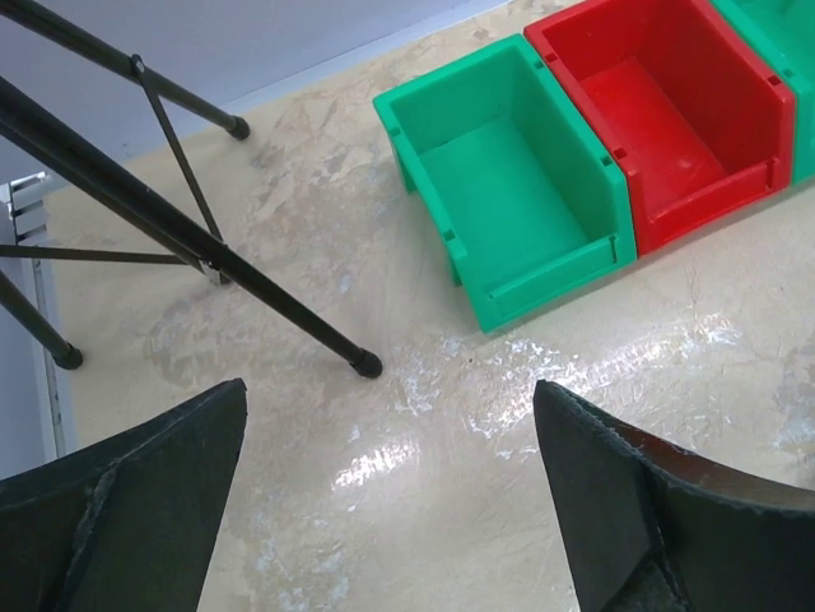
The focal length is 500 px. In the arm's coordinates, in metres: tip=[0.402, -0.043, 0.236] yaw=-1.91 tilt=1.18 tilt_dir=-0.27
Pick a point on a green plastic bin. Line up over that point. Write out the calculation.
Green plastic bin: pixel (525, 191)
Spot straight below the gripper: (450, 445)
Gap right in the picture ≈ 0.067 m
Gap up in the picture ≈ 0.195 m
Picture right, in the arm's axes = (cos(yaw), sin(yaw)) = (cos(-1.91), sin(-1.91)) = (-0.333, -0.943)
Picture up, in the arm's axes = (-sin(yaw), cos(yaw)) = (0.943, -0.333)
Move = gap right × picture right + gap up × picture up = 0.067 × (-0.333, -0.943) + 0.195 × (0.943, -0.333) = (0.162, -0.128) m
Target = tip + move = (0.402, -0.043) + (0.162, -0.128) = (0.564, -0.171) m
Distance to move = √(0.162² + (-0.128)²) = 0.206 m
Lined up before moving (within 0.02 m)? 0.206 ≥ 0.02, so no
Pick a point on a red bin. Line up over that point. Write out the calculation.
Red bin: pixel (692, 114)
Spot straight below the gripper: (450, 445)
Gap right in the picture ≈ 0.200 m
Gap up in the picture ≈ 0.247 m
Picture right, in the arm's axes = (cos(yaw), sin(yaw)) = (cos(-1.91), sin(-1.91)) = (-0.333, -0.943)
Picture up, in the arm's axes = (-sin(yaw), cos(yaw)) = (0.943, -0.333)
Move = gap right × picture right + gap up × picture up = 0.200 × (-0.333, -0.943) + 0.247 × (0.943, -0.333) = (0.166, -0.271) m
Target = tip + move = (0.402, -0.043) + (0.166, -0.271) = (0.568, -0.314) m
Distance to move = √(0.166² + (-0.271)²) = 0.318 m
Lined up before moving (within 0.02 m)? 0.318 ≥ 0.02, so no
